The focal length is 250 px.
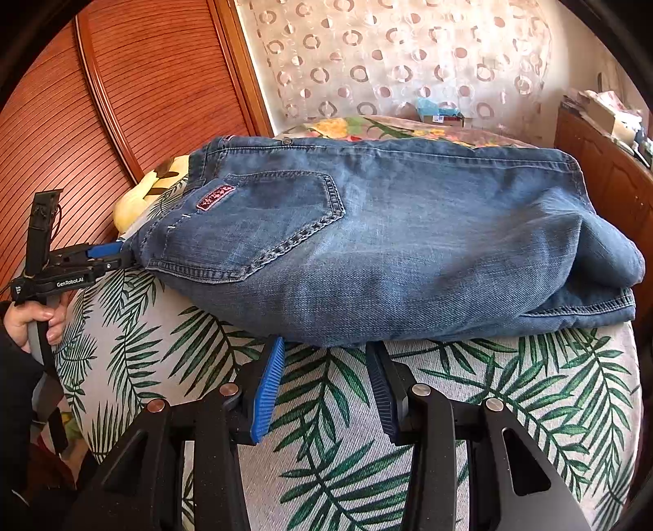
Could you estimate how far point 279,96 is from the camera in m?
1.772

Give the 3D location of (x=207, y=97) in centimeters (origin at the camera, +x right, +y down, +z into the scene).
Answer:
(-50.7, -80.2, 82.8)

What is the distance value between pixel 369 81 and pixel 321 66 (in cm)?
39.1

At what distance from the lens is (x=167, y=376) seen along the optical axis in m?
0.166

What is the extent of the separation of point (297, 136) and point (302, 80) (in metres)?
1.053

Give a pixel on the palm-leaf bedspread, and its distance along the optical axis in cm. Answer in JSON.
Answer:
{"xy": [347, 409], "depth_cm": 13.4}

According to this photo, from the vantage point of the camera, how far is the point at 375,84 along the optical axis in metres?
1.439

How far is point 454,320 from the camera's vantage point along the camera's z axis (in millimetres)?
113

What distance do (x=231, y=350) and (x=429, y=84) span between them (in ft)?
6.485

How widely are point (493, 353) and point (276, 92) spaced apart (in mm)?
2365

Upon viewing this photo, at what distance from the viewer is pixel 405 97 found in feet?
4.726

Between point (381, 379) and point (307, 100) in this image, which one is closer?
point (381, 379)

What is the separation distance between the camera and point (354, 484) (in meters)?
0.104

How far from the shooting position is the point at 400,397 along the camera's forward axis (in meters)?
0.073

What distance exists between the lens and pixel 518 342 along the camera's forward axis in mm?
132

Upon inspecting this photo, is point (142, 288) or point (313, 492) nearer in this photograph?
point (313, 492)

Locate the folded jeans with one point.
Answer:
[388,245]

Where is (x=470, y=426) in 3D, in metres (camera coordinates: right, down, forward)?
(0.047, 0.047, 0.062)

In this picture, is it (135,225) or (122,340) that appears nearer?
(122,340)
